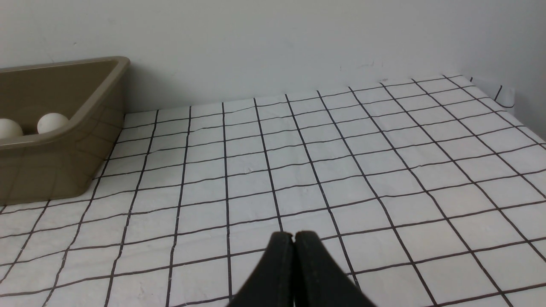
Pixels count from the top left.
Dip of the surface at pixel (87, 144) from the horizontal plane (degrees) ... 75
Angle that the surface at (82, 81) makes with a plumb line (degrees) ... 6
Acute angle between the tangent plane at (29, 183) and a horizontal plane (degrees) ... 76
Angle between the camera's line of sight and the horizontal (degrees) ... 32
